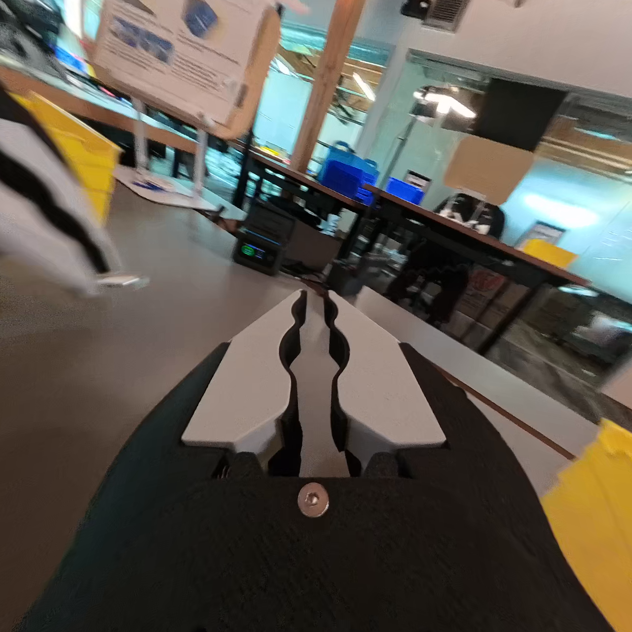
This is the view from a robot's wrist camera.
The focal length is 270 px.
From this vantage point, how far off is point (558, 195)? Give it in cm. Answer in JSON.
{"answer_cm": 280}
Between point (618, 416) and point (251, 402), which is at greater depth? Answer in JSON.
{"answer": "point (618, 416)"}
Compute the norm of the vector from point (364, 102) to point (626, 82). Give it in cm. Answer in JSON.
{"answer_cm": 271}
